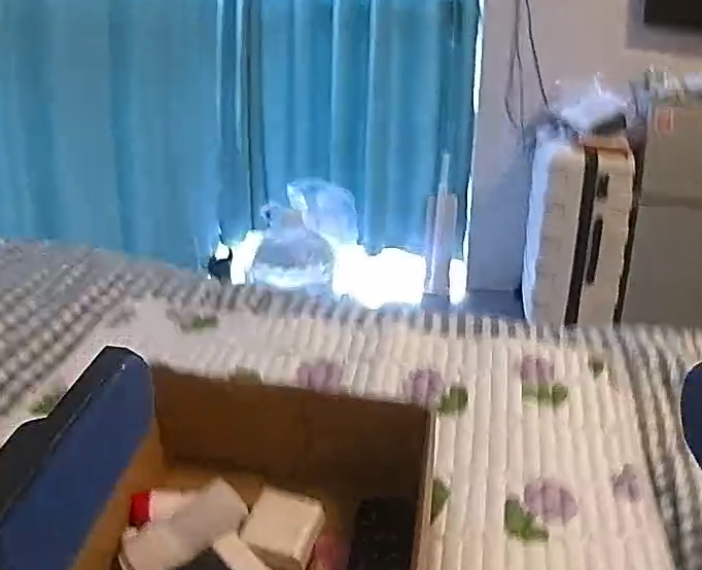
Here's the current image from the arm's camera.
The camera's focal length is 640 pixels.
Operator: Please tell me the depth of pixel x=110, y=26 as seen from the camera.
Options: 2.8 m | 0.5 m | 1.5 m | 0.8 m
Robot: 1.5 m
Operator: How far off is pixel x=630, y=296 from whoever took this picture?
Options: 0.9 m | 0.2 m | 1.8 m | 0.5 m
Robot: 1.8 m
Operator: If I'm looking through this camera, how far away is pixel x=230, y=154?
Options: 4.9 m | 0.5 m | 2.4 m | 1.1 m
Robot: 2.4 m
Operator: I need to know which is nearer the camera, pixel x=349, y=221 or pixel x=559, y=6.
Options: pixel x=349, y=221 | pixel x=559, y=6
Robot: pixel x=559, y=6
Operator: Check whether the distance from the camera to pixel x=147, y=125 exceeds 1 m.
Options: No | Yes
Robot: Yes
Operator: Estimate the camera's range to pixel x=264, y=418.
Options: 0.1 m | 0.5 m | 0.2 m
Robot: 0.5 m
